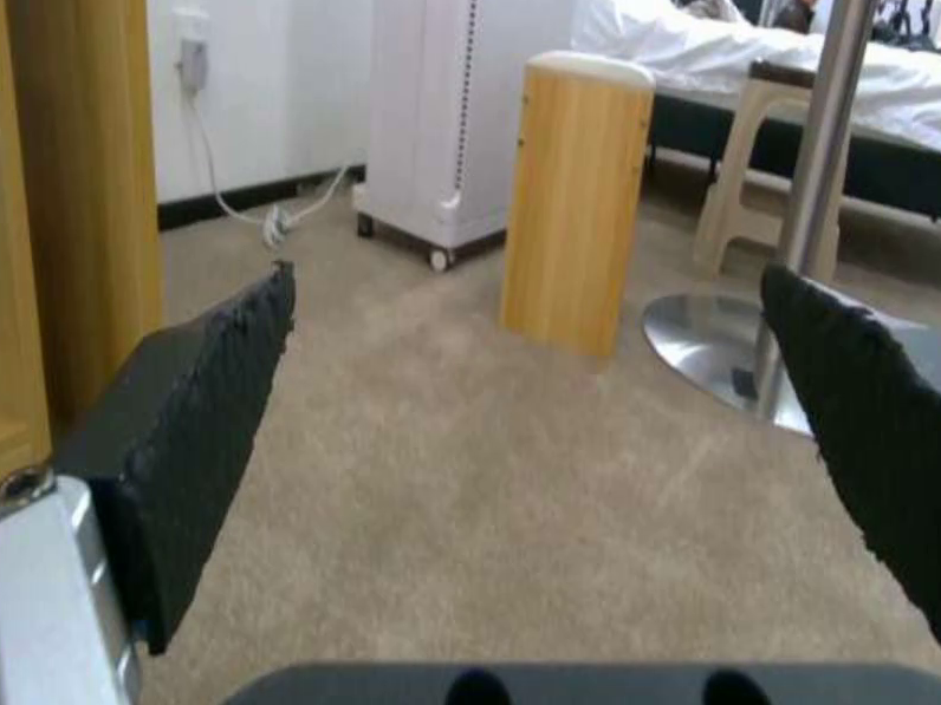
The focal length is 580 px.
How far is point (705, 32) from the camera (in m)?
2.18
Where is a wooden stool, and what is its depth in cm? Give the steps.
Location: (578, 195)
Edge pixels: (512, 193), (636, 211)
Size in the image = sqrt((636 - 512)^2 + (211 - 193)^2) = 125 px
Actual size: about 23.3 cm
Distance from the camera = focal length * actual size / size in the image = 580 * 23.3 / 125 = 108.1 cm
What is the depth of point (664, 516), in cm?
80.2
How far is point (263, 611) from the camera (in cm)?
61.7
